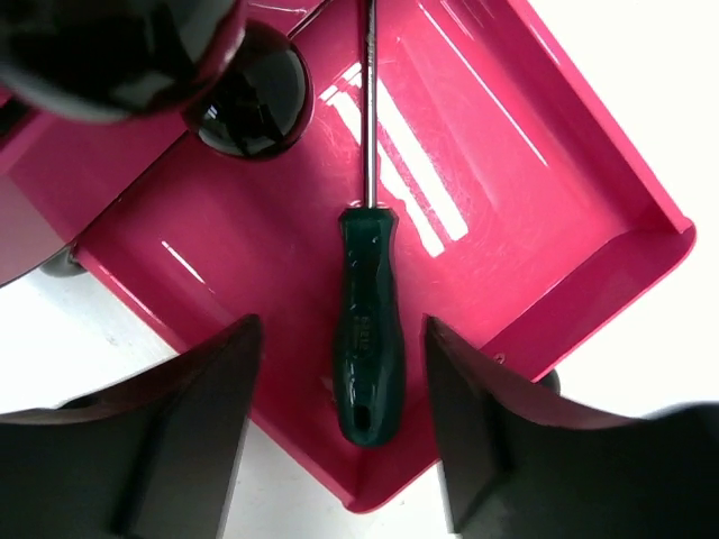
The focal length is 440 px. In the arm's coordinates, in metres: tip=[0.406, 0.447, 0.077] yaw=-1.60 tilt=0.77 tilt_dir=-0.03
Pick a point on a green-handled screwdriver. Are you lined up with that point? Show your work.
Green-handled screwdriver: at (369, 326)
Where the gripper would land if lowered straight down: (343, 310)
Offset right in the picture ≈ 0.010 m
Offset up in the picture ≈ -0.006 m
Picture right, in the arm's axes = (cos(yaw), sin(yaw)) = (cos(-1.60), sin(-1.60)) = (-0.029, -1.000)
Picture up, in the arm's axes = (-sin(yaw), cos(yaw)) = (1.000, -0.029)
Move = offset right · picture right + offset up · picture up = 0.010 · (-0.029, -1.000) + (-0.006) · (1.000, -0.029) = (-0.006, -0.010) m
Target = tip + move = (0.406, 0.447) + (-0.006, -0.010) = (0.400, 0.437) m
Distance to move = √((-0.006)² + (-0.010)²) = 0.012 m
Lined up (within 0.02 m)? 0.012 < 0.02, so yes
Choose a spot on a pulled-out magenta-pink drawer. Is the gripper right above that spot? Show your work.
Pulled-out magenta-pink drawer: at (539, 191)
Where the gripper would land if lowered straight down: (343, 310)
Offset right in the picture ≈ 0.084 m
Offset up in the picture ≈ 0.049 m
Picture right, in the arm's axes = (cos(yaw), sin(yaw)) = (cos(-1.60), sin(-1.60)) = (-0.029, -1.000)
Picture up, in the arm's axes = (-sin(yaw), cos(yaw)) = (1.000, -0.029)
Move = offset right · picture right + offset up · picture up = 0.084 · (-0.029, -1.000) + 0.049 · (1.000, -0.029) = (0.047, -0.085) m
Target = tip + move = (0.406, 0.447) + (0.047, -0.085) = (0.453, 0.362) m
Distance to move = √(0.047² + (-0.085)²) = 0.097 m
Lined up (within 0.02 m)? 0.097 ≥ 0.02, so no
